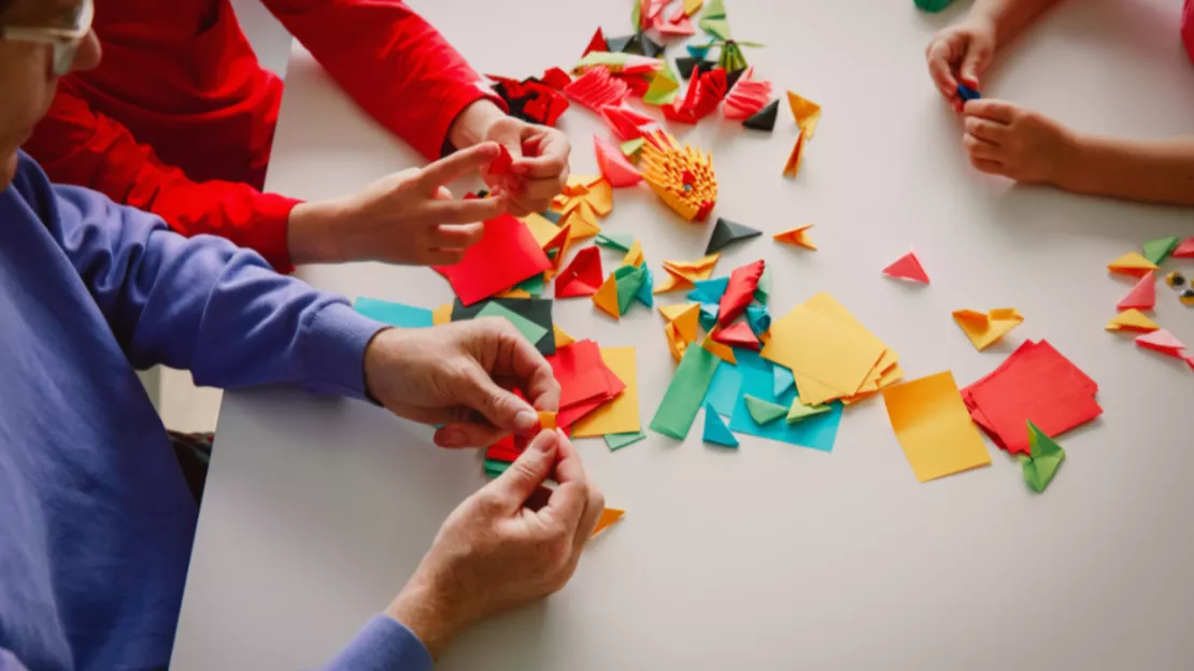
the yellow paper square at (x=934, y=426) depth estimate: 102cm
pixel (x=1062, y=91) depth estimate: 125cm
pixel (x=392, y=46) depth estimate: 122cm
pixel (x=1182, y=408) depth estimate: 103cm
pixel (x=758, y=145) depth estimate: 121cm
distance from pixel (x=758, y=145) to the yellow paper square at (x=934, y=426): 35cm
